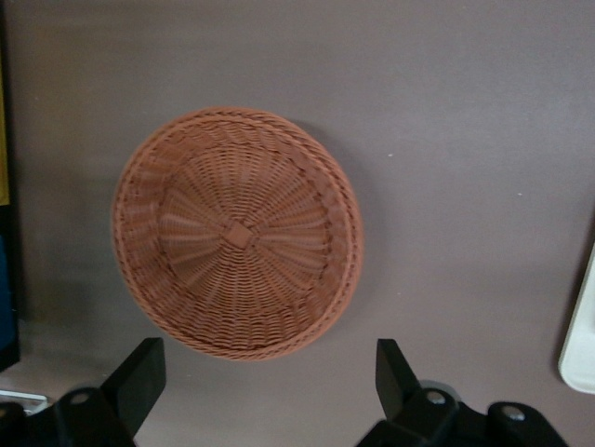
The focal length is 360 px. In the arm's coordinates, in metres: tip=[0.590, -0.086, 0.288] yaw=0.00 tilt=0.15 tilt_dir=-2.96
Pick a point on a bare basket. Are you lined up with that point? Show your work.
Bare basket: pixel (236, 233)
Spot straight below the gripper: (321, 229)
Error right in the picture ≈ -0.104 m
Error up in the picture ≈ -0.007 m
Picture right, in the arm's axes = (cos(yaw), sin(yaw)) = (cos(0.00), sin(0.00)) = (1.000, 0.000)
Picture up, in the arm's axes = (-sin(yaw), cos(yaw)) = (0.000, 1.000)
Move = error right × picture right + error up × picture up = -0.104 × (1.000, 0.000) + (-0.007) × (0.000, 1.000) = (-0.104, -0.007) m
Goal = tip + move = (0.590, -0.086) + (-0.104, -0.007) = (0.486, -0.093) m
Distance to move = √((-0.104)² + (-0.007)²) = 0.104 m
Lined up (within 0.02 m)? 0.104 ≥ 0.02, so no
